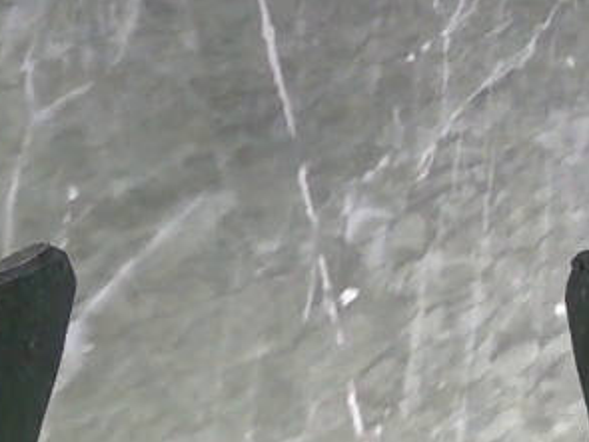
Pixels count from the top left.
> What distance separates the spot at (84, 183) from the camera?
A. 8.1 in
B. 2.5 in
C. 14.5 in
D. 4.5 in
C.
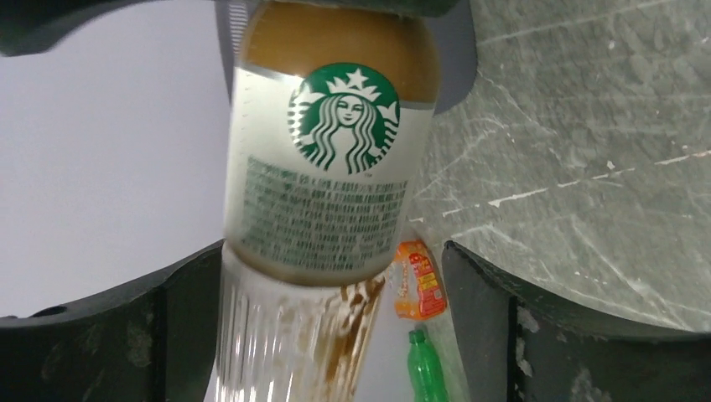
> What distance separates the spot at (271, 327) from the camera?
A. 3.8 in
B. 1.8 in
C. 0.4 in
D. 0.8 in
A.
